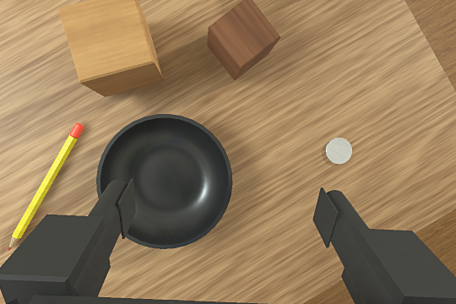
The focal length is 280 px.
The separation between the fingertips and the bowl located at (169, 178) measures 0.103 m.
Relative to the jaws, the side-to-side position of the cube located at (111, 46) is 0.075 m left.
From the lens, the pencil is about 0.229 m away.
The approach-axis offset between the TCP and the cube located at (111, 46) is 0.079 m.
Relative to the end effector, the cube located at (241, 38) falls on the right.
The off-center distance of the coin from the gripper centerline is 0.103 m right.
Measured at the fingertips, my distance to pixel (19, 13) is 0.237 m.
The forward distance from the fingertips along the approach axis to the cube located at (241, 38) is 0.101 m.
